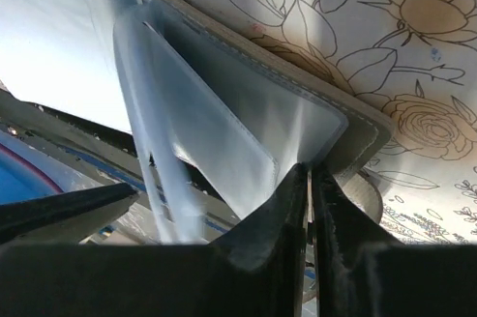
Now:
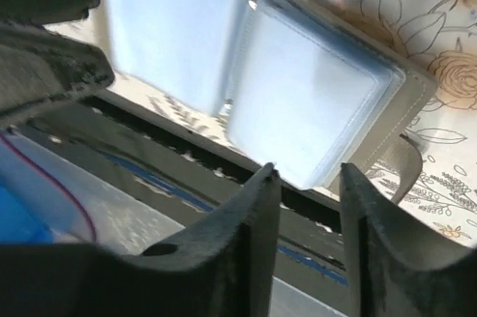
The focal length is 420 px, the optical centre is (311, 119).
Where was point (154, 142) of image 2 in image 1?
[105, 143]
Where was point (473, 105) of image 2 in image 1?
[445, 156]
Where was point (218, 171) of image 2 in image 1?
hidden
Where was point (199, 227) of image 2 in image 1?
on the gripper
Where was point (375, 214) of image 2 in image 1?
on the gripper
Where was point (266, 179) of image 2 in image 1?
on the gripper
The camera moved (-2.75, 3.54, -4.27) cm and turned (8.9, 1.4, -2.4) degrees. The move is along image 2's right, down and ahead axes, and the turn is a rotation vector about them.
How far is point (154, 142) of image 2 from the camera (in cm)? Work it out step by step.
Same point in image 1: (105, 143)
Lens distortion: small
With the camera's turn undone = (105, 143) rotated by (-8.9, -1.4, 2.4) degrees = (86, 201)
Disparity in x = 86 − 154 = -68 px
Pixels from centre = 86 − 311 = -225 px
Depth = (focal length × move right − pixels from centre × move ahead) / disparity = (420 × (-2.75) − (-225) × (-4.27)) / (-68) = (-1155 − 960.75) / (-68) = -2115.75 / (-68) = 31.1 cm
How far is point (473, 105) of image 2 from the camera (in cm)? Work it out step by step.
Same point in image 1: (445, 156)
Lens distortion: small
With the camera's turn undone = (445, 156) rotated by (-8.9, -1.4, 2.4) degrees = (434, 228)
Disparity in y = 228 − 105 = 123 px
Pixels from centre = 228 − 119 = 109 px
Depth = (focal length × move down − pixels from centre × move ahead) / disparity = (420 × 3.54 − 109 × (-4.27)) / 123 = (1486.8 − (-465.43)) / 123 = 1952.23 / 123 = 15.9 cm
